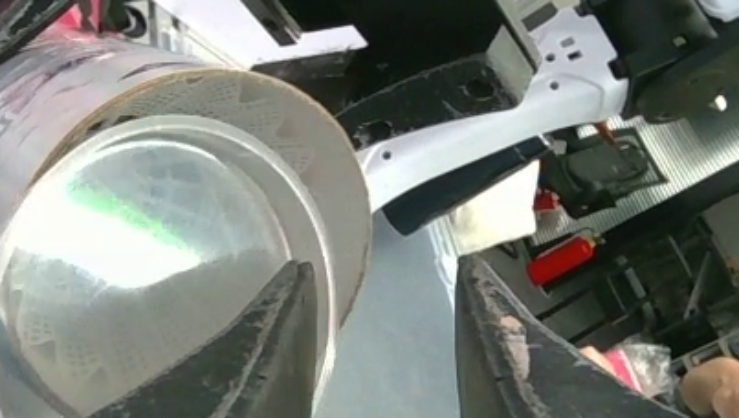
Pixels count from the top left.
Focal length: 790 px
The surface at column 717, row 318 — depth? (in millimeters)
4213 mm

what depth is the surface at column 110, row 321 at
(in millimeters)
140 mm

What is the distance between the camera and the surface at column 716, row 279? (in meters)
4.209 m

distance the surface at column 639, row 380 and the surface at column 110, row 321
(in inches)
130.6 in

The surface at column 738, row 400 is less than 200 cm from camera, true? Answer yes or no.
Yes

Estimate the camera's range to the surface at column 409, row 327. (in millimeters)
850 mm

